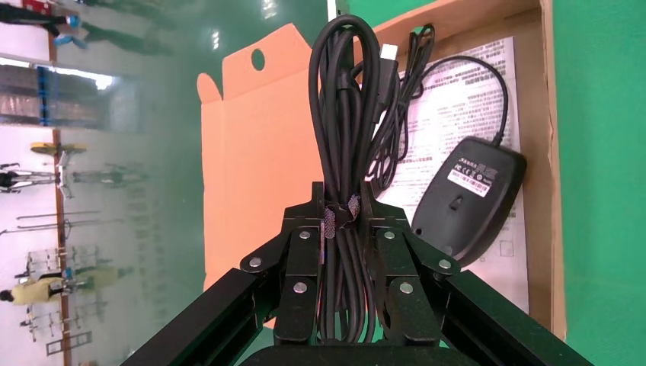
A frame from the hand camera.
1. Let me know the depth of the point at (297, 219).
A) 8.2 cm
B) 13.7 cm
B)
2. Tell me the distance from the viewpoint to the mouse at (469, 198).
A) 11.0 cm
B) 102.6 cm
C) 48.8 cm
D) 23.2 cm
D)
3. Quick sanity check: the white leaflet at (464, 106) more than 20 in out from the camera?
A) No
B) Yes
A)
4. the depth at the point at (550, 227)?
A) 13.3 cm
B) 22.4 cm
B)
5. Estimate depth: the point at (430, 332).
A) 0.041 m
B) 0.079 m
B)
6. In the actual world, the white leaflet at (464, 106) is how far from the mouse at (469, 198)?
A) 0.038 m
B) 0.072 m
B)
